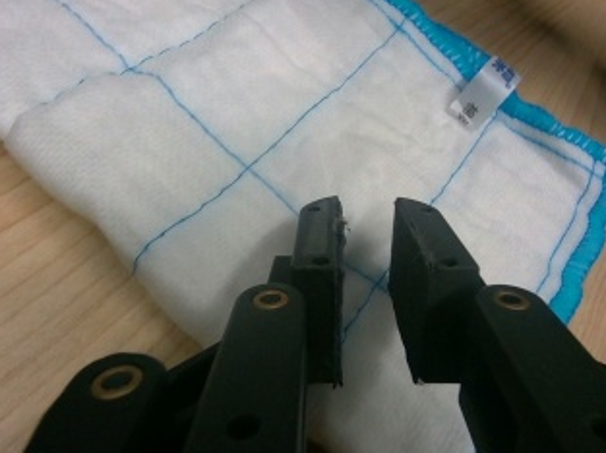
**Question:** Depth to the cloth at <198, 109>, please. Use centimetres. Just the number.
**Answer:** 13

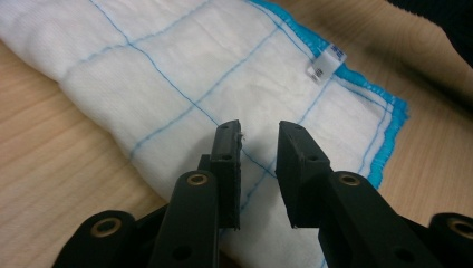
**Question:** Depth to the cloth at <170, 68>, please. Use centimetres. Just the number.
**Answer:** 13

